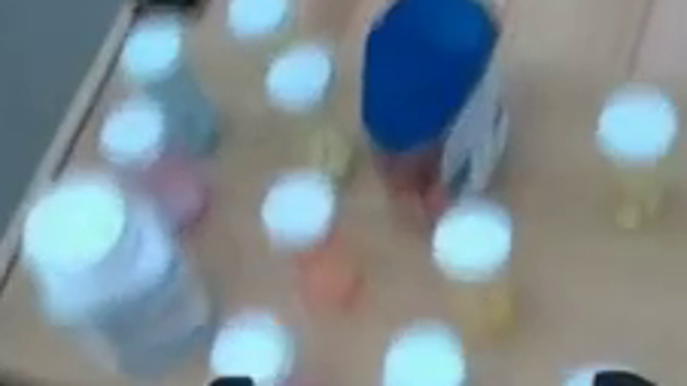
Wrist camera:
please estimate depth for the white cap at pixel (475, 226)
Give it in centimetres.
From the lens, the white cap at pixel (475, 226) is about 33.5 cm away.
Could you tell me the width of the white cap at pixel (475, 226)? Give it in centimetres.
The real width of the white cap at pixel (475, 226) is roughly 2.6 cm.
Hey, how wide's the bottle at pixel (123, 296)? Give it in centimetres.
The physical width of the bottle at pixel (123, 296) comes out to 5.3 cm.
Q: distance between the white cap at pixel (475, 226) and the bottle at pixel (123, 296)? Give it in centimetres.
The white cap at pixel (475, 226) and the bottle at pixel (123, 296) sit about 12.9 cm from each other.
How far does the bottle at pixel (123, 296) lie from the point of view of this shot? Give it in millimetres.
From the lens, the bottle at pixel (123, 296) is about 357 mm away.
